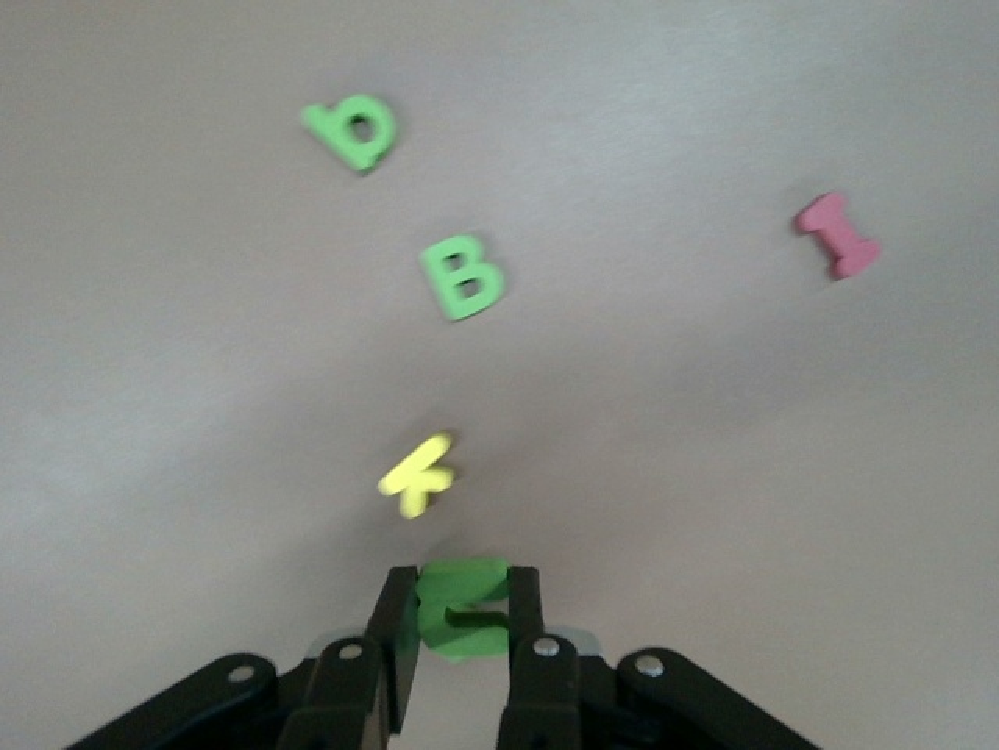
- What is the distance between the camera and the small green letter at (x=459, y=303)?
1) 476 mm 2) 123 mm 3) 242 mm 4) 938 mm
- 3) 242 mm
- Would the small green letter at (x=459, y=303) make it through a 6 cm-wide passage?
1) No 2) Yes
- 2) Yes
